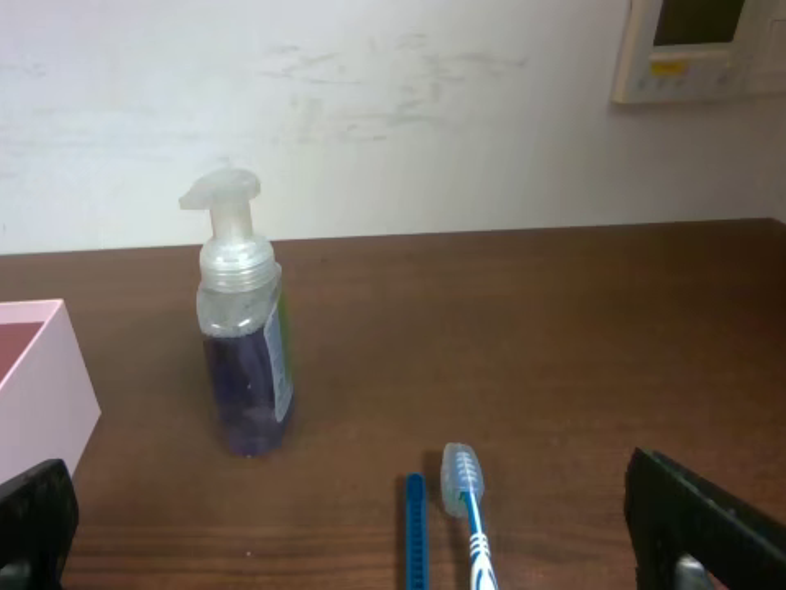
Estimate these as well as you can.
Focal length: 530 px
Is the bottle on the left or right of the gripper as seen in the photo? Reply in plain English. I'm going with left.
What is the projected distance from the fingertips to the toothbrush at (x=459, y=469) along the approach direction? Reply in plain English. 152 mm from the fingertips.
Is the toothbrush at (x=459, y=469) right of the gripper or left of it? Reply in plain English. Right, judging by the image.
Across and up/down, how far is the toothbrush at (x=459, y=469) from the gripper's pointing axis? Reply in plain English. You'd move 70 mm right and 136 mm down.
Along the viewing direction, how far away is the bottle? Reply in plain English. About 286 mm from the camera.
